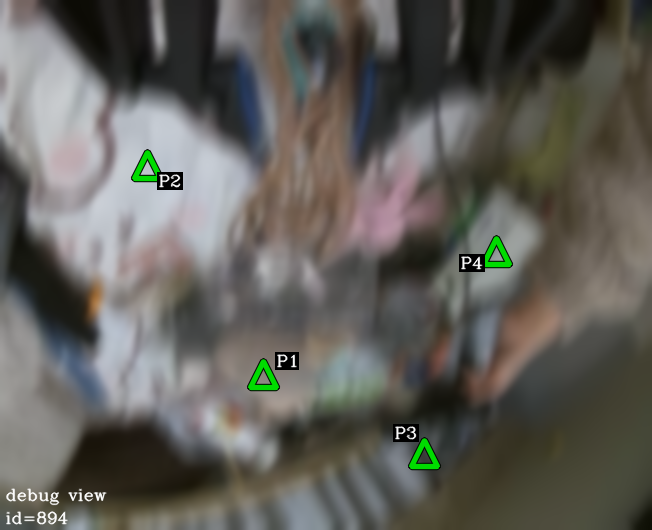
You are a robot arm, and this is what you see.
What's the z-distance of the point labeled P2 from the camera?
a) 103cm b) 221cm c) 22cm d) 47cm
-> c) 22cm
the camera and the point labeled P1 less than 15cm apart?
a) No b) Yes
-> a) No
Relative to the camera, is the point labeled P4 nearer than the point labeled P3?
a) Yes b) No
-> a) Yes
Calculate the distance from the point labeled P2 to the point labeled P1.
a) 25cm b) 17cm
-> a) 25cm
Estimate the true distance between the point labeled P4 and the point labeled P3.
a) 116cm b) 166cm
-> a) 116cm
